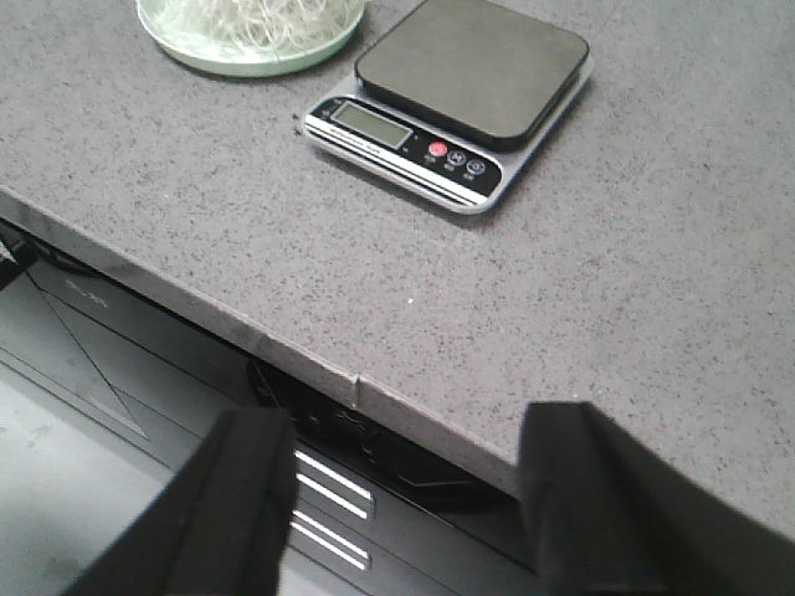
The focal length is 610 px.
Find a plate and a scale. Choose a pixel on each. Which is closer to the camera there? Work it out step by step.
Plate: pixel (200, 56), depth ≈ 45.9 cm
Scale: pixel (442, 111), depth ≈ 41.1 cm
Depths: 41.1 < 45.9
Closer: scale
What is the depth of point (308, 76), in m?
0.481
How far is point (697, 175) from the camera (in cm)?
43.7
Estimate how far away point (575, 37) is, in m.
0.464
